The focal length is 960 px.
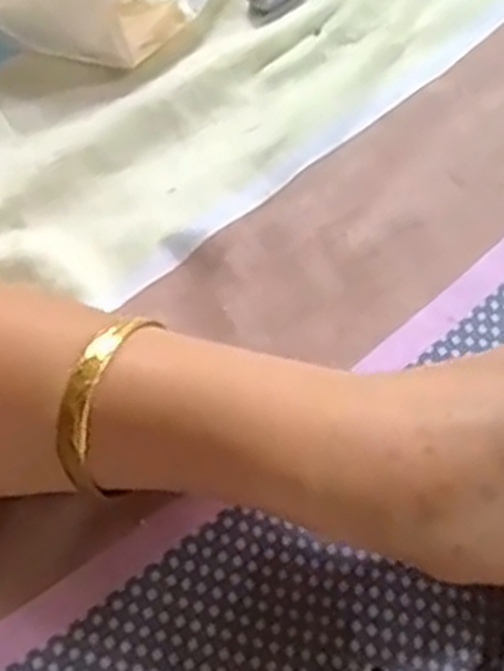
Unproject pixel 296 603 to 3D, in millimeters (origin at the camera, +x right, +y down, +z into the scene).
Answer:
(14, 81, 292)

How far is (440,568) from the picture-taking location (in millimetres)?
244

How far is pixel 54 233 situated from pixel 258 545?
0.147 metres

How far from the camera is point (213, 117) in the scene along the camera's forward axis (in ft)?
1.280

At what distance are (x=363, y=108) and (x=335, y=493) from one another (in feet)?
0.629

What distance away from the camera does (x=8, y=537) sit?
30.3 centimetres

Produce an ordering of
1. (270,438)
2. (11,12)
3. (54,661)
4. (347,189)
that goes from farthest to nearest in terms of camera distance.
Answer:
(11,12) → (347,189) → (54,661) → (270,438)

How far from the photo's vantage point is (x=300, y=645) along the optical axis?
0.935 feet

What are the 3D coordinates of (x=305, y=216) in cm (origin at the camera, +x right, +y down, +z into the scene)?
(2.0, -4.4, 35.5)

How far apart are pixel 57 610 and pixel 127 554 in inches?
1.01

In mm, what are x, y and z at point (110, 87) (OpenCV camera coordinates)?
(-59, -104, 407)

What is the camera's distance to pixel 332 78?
391mm

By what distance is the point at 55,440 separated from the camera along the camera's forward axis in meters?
0.272

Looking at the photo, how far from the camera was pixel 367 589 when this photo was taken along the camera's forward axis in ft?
0.950

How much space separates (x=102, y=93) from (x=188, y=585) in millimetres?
214

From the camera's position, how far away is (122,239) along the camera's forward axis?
36.2 cm

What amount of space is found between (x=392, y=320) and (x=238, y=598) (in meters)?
0.110

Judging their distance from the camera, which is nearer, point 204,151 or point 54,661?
point 54,661

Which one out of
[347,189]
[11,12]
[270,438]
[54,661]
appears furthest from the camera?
[11,12]

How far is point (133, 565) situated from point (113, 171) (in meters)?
0.162

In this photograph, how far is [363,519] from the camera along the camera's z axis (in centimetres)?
24.2

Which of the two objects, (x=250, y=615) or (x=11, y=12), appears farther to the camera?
(x=11, y=12)

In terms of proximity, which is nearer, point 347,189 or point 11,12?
point 347,189
